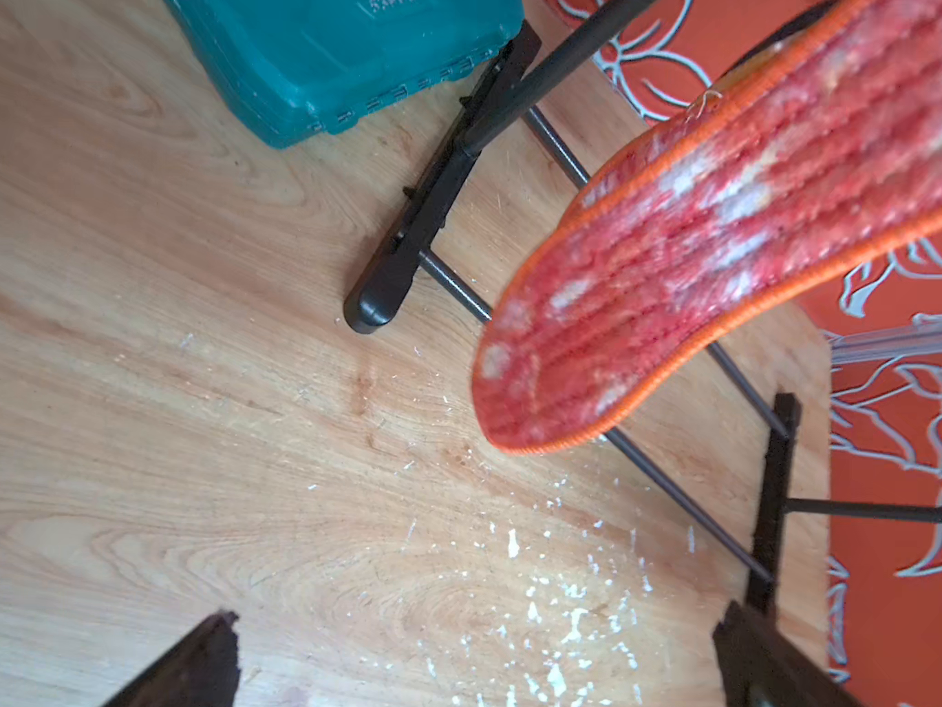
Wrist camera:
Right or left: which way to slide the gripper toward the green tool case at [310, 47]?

left

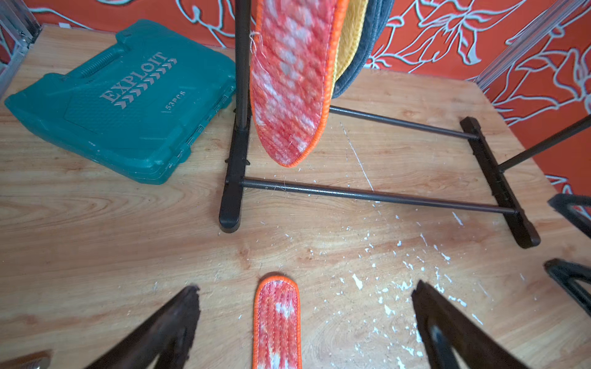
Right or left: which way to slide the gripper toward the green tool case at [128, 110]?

left

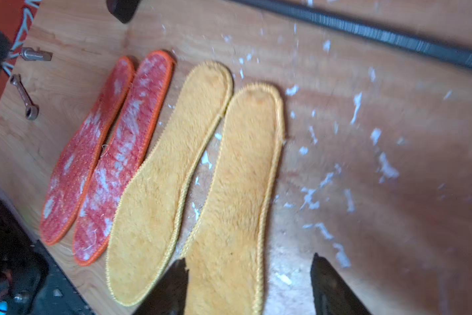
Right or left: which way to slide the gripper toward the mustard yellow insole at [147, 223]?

left

